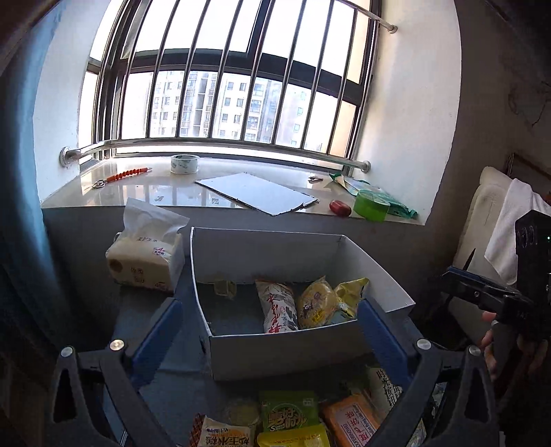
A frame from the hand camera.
Q1. How much distance separates the camera from the counter at 178,389, in cm?
A1. Approximately 20.3 centimetres

Q2. does the tissue pack at 146,261 exceed 10 centimetres in distance from the camera
Answer yes or no.
A2. Yes

Q3. Camera-to-white box at 289,357 range, in cm?
A3. Approximately 22.0 centimetres

Q4. Need the farther of point 441,218 and point 119,337 from the camera.
A4. Point 441,218

Q5. how much further back is point 220,102 compared to point 195,267
[cm]
A5. Approximately 31.7 centimetres

Q6. Report the depth value at point 175,111. [cm]
A6. Approximately 64.0 centimetres

Q7. What's the camera's distance to point 390,311, in cm?
A7. Approximately 23.6 centimetres

